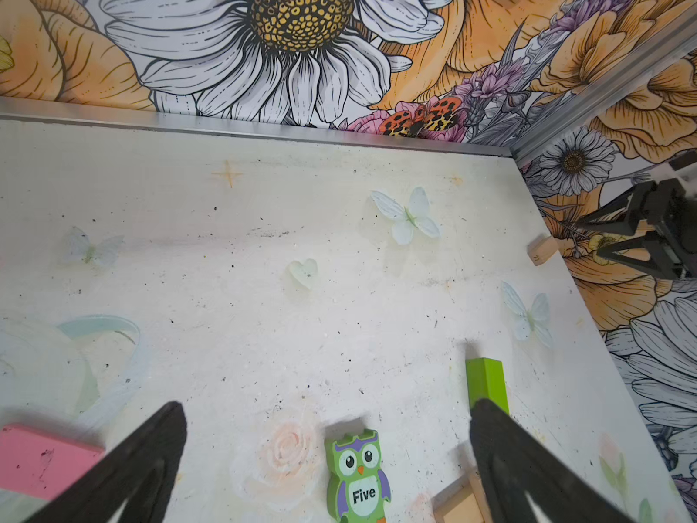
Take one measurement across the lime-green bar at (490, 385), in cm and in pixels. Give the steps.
Actual span ≈ 4.1 cm
Edges: (468, 388), (505, 384)
Span in pixels = √((505 − 468)² + (388 − 384)²) = 37 px
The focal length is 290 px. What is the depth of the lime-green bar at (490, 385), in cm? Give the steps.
Distance from the camera = focal length × actual span / span in pixels = 290 × 4.1 / 37 = 32.1 cm
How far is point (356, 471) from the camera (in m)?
0.258
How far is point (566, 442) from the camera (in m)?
0.390
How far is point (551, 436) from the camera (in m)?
0.382
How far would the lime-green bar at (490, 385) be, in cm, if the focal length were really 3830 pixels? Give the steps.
Distance from the camera = focal length × actual span / span in pixels = 3830 × 4.1 / 37 = 424.4 cm
